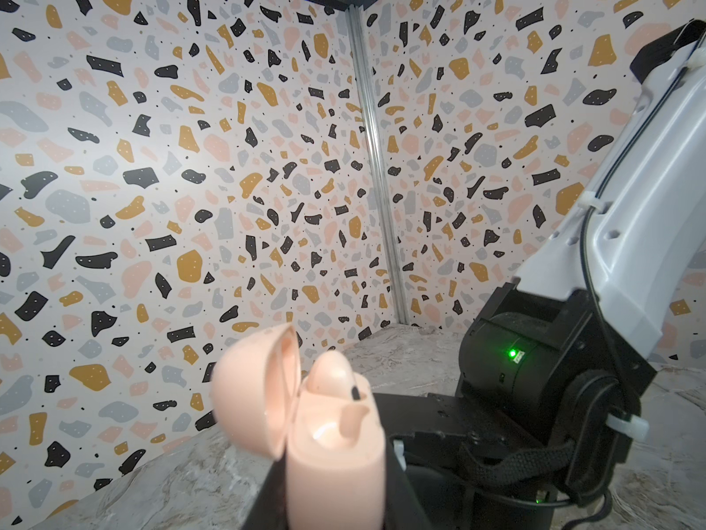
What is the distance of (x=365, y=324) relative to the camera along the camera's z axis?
38.31 inches

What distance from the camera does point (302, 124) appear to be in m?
0.82

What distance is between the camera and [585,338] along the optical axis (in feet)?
0.50

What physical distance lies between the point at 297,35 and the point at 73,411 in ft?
3.10

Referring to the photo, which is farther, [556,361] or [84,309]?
[84,309]

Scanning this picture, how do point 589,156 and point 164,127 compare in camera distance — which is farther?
point 589,156

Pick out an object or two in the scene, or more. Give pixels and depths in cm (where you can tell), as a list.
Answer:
- pink case [331,463]: 6.4 cm
- empty socket [328,431]

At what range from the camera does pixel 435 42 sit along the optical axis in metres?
0.82

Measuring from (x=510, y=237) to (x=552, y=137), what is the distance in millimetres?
222

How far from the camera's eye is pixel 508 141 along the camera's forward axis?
2.472ft

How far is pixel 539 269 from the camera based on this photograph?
0.20 metres

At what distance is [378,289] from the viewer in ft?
3.35

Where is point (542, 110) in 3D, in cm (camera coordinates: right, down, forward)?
(41.2, -31.4, 69.9)

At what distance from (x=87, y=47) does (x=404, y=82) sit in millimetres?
739

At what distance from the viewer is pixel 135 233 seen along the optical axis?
558 millimetres

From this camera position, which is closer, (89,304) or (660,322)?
(660,322)

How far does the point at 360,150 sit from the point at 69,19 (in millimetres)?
692

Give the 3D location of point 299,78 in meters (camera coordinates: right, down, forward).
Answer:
(-0.149, -0.470, 0.822)
